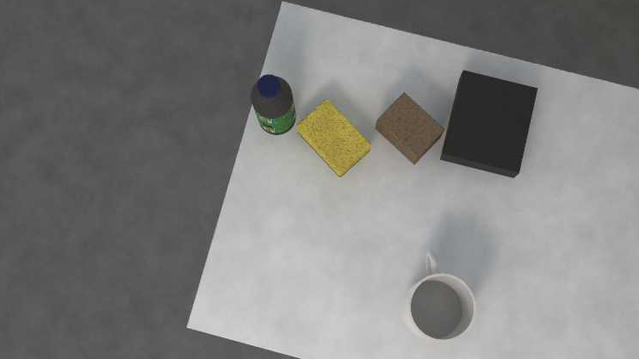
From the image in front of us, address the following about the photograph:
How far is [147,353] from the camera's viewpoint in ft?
6.096

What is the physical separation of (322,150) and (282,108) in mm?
107

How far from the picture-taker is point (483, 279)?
1.199m

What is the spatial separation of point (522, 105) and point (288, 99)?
35.4 cm

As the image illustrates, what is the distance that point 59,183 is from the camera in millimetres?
1935

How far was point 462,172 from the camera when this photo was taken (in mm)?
1229

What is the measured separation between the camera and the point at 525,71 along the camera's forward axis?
1257 mm

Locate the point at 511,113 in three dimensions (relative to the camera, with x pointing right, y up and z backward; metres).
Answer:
(0.287, 0.099, -1.204)

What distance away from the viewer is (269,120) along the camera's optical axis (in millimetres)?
1164

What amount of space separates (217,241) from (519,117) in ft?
1.602

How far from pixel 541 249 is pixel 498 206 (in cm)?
9.0

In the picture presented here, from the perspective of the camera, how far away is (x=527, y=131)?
1.198m

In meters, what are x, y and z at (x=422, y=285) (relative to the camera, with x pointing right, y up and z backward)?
(0.152, -0.156, -1.195)

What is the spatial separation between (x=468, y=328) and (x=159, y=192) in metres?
1.035

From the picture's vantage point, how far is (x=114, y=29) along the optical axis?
2.005 m

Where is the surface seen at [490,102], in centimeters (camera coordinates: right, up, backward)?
(25.6, 11.5, -120.7)

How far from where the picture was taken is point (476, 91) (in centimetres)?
121.1

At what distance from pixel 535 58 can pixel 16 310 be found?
1.367 m
